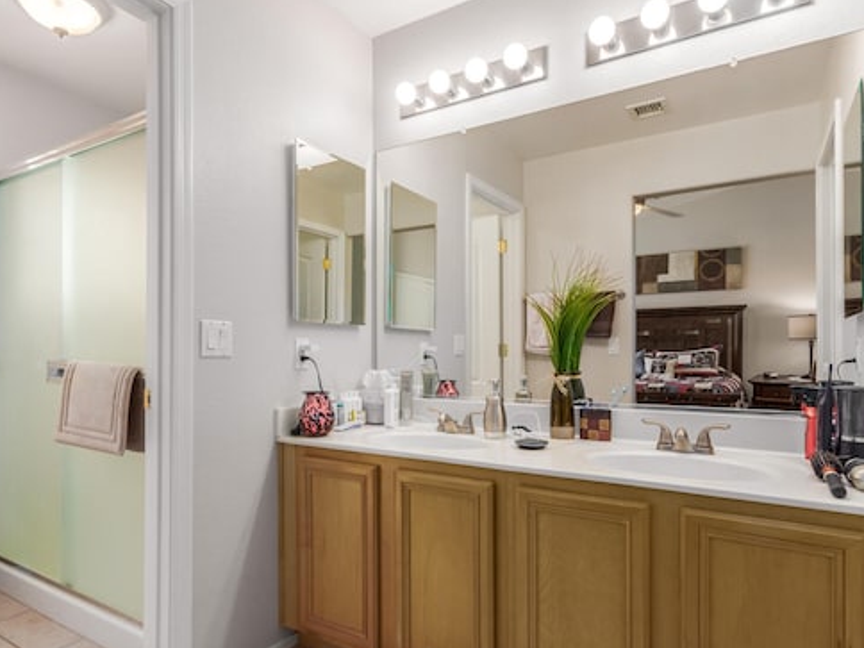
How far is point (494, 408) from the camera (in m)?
2.035
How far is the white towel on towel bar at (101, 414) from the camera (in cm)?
190.4
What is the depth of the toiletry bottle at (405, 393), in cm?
235.4
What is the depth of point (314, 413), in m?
1.990
